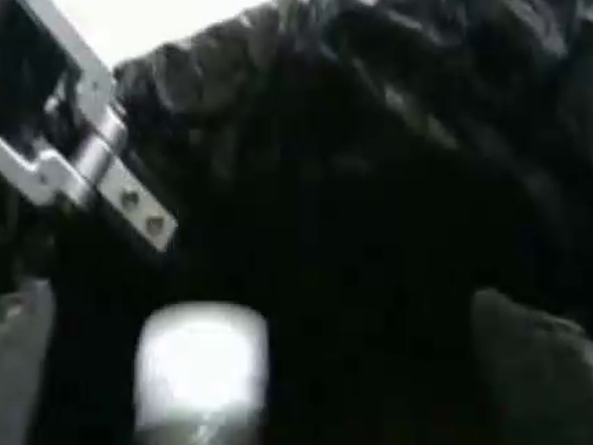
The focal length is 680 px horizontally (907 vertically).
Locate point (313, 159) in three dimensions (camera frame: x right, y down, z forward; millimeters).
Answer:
(5, -16, 238)

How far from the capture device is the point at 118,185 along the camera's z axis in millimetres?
214

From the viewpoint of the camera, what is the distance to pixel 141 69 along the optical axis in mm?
225

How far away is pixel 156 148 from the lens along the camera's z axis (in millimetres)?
230

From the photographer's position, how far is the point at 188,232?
0.24 metres

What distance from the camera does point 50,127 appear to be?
19.5cm

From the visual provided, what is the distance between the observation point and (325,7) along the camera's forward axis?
22.4cm

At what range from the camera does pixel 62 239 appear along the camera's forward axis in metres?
0.22

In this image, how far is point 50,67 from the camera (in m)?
0.19

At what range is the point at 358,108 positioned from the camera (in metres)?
0.23
